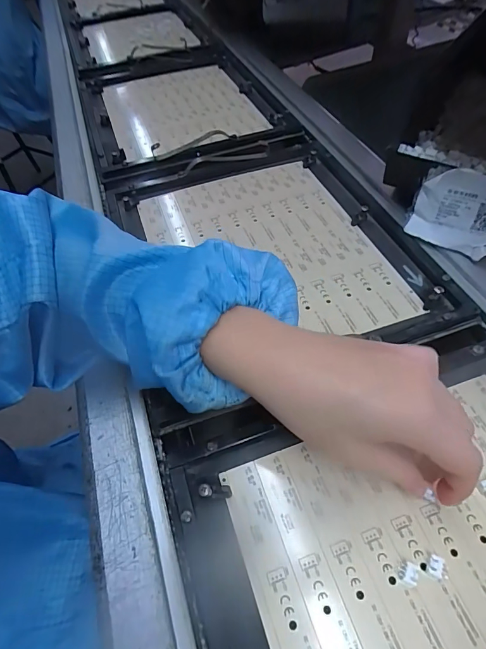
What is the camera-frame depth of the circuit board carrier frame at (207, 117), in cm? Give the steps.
Edge pixels: (102, 176), (305, 140)
Physical size parallel to the image plane ≈ 32.6 cm
Size in pixels = sqrt((305 - 102)^2 + (176 - 140)^2) = 206 px
Focal length ≈ 380 px
Depth = focal length * physical size / size in pixels = 380 * 32.6 / 206 = 60.1 cm
